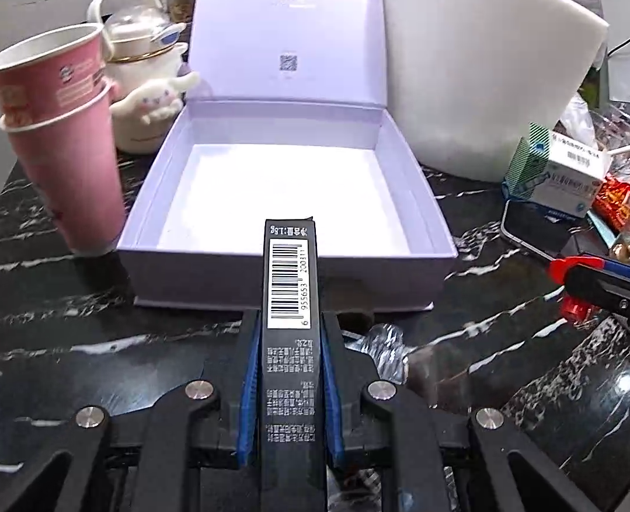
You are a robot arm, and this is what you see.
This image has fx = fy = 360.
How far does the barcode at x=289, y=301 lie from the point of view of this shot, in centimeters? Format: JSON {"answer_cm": 11.0}
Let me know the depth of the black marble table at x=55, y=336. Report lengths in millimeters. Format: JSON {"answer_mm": 208}
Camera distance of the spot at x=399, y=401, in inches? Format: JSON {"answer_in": 3.1}
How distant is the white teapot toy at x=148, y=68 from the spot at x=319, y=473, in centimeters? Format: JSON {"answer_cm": 35.6}
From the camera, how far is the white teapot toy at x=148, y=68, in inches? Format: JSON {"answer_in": 11.4}
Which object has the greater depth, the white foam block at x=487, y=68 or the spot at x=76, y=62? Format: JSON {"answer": "white foam block at x=487, y=68"}
